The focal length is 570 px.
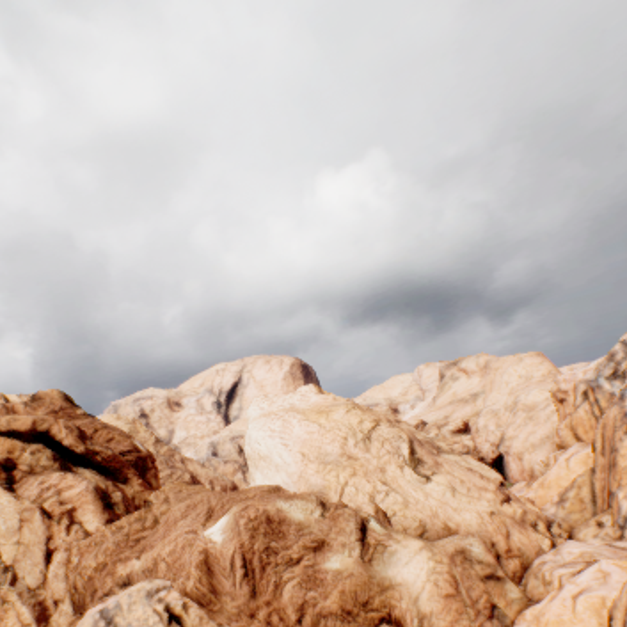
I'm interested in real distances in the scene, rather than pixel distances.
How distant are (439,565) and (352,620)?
5557 millimetres

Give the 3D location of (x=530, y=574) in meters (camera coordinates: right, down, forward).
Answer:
(12.68, 15.51, 32.01)

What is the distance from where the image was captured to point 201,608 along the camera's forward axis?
87.9 feet

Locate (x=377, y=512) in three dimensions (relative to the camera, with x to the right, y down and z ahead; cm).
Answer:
(394, 1258, 3403)

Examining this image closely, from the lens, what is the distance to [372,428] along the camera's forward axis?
3901cm

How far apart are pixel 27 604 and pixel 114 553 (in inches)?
212

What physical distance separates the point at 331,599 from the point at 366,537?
3.95 meters

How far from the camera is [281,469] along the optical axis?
39590 millimetres

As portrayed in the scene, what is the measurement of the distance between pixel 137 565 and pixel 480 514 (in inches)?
838

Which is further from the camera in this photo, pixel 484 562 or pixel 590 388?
pixel 590 388

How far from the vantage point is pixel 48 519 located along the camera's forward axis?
35.1 m

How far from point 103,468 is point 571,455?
45.0 meters

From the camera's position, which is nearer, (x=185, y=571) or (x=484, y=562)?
(x=185, y=571)

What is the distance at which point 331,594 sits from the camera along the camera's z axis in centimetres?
2718

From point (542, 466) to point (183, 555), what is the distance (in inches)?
1837

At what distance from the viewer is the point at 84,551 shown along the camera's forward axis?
33.7 meters

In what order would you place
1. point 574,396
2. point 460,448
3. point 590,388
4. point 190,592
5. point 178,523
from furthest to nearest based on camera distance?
point 460,448, point 574,396, point 590,388, point 178,523, point 190,592

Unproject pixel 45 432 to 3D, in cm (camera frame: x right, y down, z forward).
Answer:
(-2108, 959, 4270)

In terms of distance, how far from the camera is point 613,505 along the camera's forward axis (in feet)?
130

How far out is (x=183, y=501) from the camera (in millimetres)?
35320

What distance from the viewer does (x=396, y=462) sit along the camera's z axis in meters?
37.5

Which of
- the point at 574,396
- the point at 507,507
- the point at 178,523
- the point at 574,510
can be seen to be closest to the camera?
the point at 178,523
